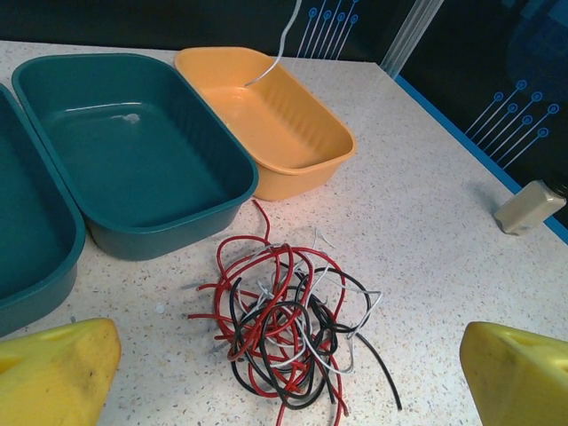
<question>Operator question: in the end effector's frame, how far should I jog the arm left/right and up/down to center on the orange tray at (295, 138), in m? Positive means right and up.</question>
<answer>[0.01, -0.06]</answer>
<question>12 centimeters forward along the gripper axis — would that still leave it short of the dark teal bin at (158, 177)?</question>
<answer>Yep.</answer>
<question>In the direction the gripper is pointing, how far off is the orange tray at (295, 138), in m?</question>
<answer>0.43</answer>
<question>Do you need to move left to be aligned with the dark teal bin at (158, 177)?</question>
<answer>Yep.</answer>
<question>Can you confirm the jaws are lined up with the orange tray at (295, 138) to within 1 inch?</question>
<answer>Nope.</answer>
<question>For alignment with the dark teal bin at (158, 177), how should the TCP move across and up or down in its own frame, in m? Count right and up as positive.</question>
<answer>[-0.14, -0.06]</answer>
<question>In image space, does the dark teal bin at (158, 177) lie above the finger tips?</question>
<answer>Yep.</answer>
